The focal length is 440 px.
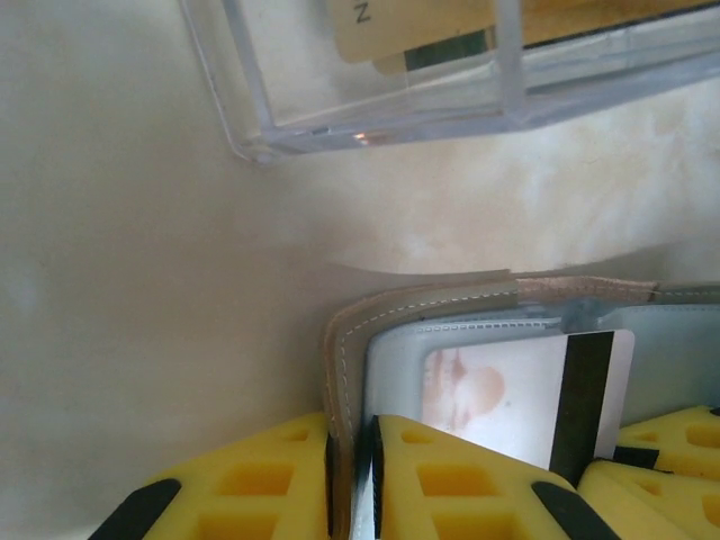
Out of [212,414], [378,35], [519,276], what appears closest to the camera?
[378,35]

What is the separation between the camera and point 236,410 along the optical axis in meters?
0.088

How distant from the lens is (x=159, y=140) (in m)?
0.069

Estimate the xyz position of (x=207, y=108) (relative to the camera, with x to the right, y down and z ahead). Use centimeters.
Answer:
(-2.3, -2.6, 7.0)

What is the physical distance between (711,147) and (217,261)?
14.0cm

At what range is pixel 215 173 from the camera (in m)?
0.074

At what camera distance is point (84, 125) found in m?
0.064

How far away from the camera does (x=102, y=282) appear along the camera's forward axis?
7.2 cm

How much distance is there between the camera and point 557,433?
11.3cm

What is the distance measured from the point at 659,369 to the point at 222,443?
12.0cm

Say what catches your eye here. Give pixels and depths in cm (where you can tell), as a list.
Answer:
- credit card [495,388]: 10.7 cm
- card holder [388,350]: 9.6 cm
- clear box [383,123]

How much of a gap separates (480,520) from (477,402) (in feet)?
0.168

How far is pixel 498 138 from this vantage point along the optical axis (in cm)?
9.5

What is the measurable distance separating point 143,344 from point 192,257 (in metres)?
0.018

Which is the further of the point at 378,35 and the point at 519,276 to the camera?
the point at 519,276

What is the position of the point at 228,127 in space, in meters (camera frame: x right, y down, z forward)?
(-0.020, -0.024, 0.073)

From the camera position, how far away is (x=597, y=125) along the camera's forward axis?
10.6cm

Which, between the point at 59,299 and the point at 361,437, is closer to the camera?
the point at 59,299
